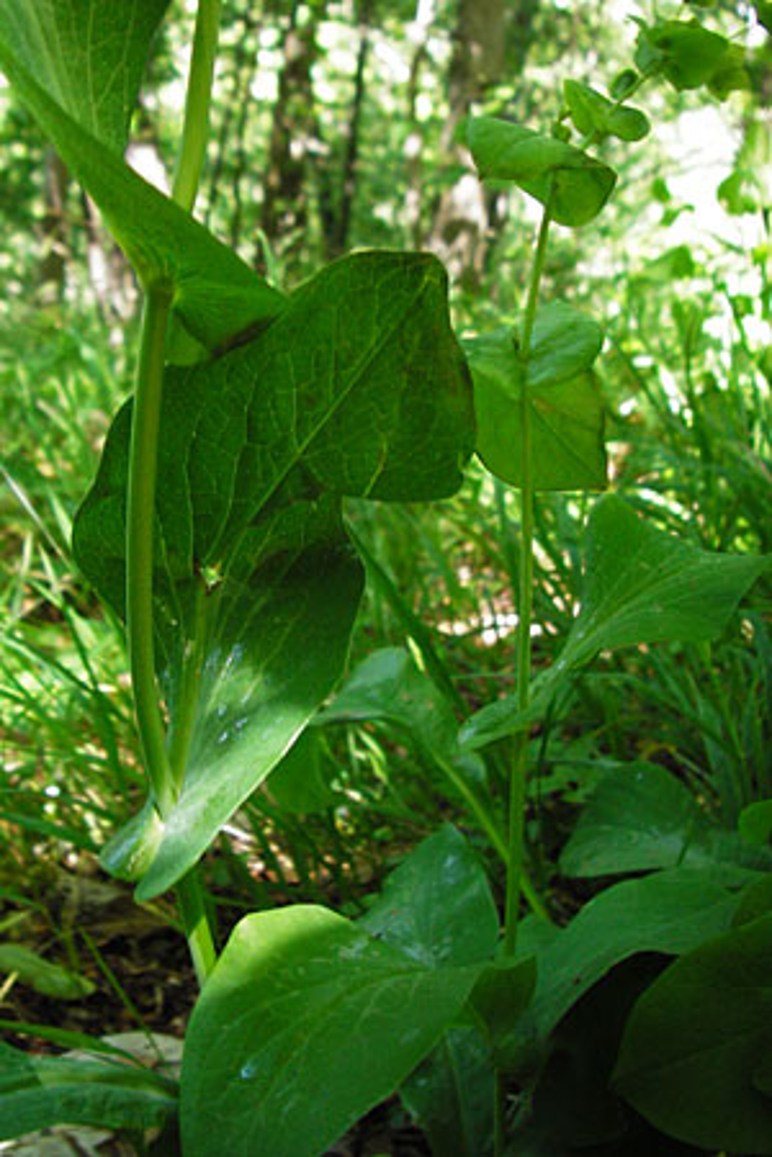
Operator: Work out how far the green stem at (521, 605) is from the sunlit leaf at (541, 168). Report lengths in centimeters. Just the number.
Robot: 13.6
Operator: Find the depth of the green stem at (521, 605). Report lengths in centimeters. Just the number.
Robot: 50.0
Operator: Say the depth of the sunlit leaf at (541, 168). Report lengths in centimeters. Just the number.
Robot: 43.6
Operator: Pixel (397, 698) and pixel (582, 330): which one is nearer to the camera?
Robot: pixel (582, 330)
Operator: Find the distance between pixel (312, 993) and the camera. Report lengths in centimeters. Just the number.
Robot: 43.6
Operator: Pixel (420, 880) is how far from the camera? Report lengths in centimeters. Just the number.
Robot: 53.8
